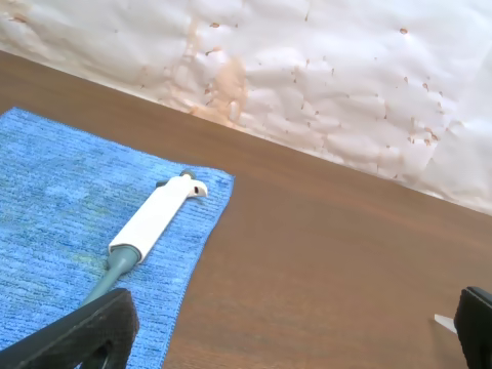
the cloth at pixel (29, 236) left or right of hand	left
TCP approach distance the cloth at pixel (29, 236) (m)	0.144
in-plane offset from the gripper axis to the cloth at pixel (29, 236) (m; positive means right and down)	(-0.228, 0.087)
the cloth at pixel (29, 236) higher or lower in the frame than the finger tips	higher
